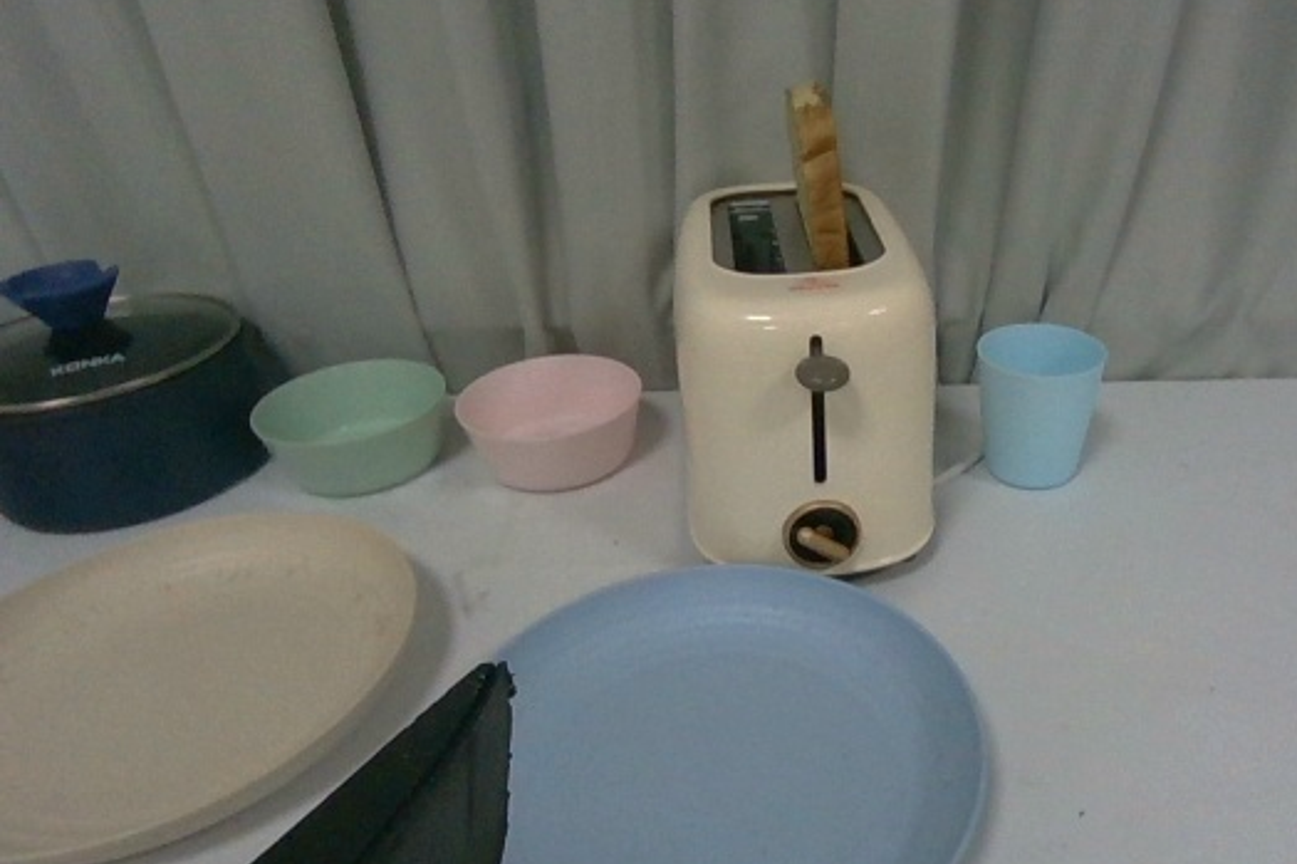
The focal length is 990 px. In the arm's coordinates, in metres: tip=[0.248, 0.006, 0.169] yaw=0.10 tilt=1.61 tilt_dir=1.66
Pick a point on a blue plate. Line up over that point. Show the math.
Blue plate: at (721, 771)
Going straight down, the gripper lands: below the picture
Offset right in the picture ≈ -0.046 m
Offset up in the picture ≈ 0.226 m
Picture right, in the arm's axes = (cos(yaw), sin(yaw)) = (cos(0.10), sin(0.10)) = (0.995, 0.100)
Picture up, in the arm's axes = (-sin(yaw), cos(yaw)) = (-0.100, 0.995)
Move = offset right · picture right + offset up · picture up = -0.046 · (0.995, 0.100) + 0.226 · (-0.100, 0.995) = (-0.068, 0.220) m
New position = tip + move = (0.248, 0.006) + (-0.068, 0.220) = (0.180, 0.226) m
Length of the move = √((-0.068)² + 0.220²) = 0.230 m
Lined up before the move (within 0.02 m)? 0.230 ≥ 0.02, so no
